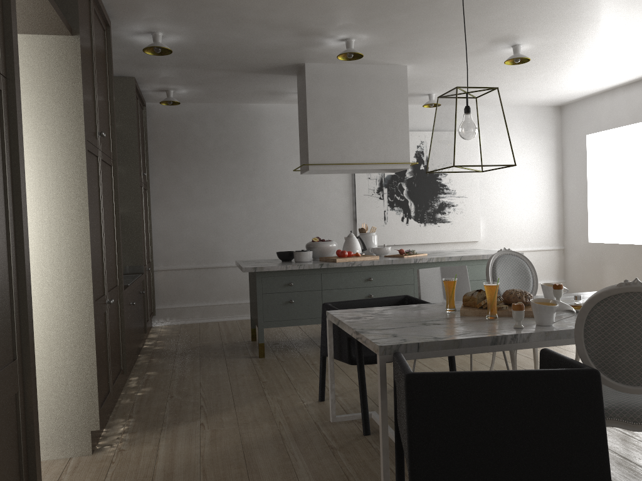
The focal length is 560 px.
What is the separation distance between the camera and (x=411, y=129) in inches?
257

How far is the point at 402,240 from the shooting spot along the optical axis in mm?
6489

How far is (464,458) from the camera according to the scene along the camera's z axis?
5.23 feet

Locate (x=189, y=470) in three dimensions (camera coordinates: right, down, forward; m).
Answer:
(-0.56, 0.99, 2.39)

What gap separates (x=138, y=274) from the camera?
487cm

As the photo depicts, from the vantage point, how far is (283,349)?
4.62m

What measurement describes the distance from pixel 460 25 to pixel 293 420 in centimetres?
285

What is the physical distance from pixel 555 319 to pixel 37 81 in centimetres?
254

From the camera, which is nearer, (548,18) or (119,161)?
(548,18)

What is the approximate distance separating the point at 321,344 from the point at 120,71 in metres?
3.02

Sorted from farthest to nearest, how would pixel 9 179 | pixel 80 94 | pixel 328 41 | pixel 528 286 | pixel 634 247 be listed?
pixel 634 247, pixel 328 41, pixel 528 286, pixel 80 94, pixel 9 179

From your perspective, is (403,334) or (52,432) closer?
(403,334)

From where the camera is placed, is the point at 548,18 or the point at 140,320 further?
the point at 140,320

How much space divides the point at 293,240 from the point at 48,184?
12.6 ft

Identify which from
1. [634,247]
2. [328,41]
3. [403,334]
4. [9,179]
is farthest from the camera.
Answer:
[634,247]

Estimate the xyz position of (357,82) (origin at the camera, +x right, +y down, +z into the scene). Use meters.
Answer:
(0.31, -1.34, 4.73)

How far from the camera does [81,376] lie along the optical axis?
8.43ft

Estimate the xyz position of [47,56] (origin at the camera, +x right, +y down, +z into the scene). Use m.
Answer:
(-1.23, -0.83, 2.50)

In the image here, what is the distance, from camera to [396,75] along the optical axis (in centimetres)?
480

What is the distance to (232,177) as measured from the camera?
20.0ft

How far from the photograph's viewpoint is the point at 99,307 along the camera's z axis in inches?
112

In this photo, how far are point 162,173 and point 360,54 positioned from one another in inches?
111

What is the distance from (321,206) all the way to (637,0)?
3.62 meters
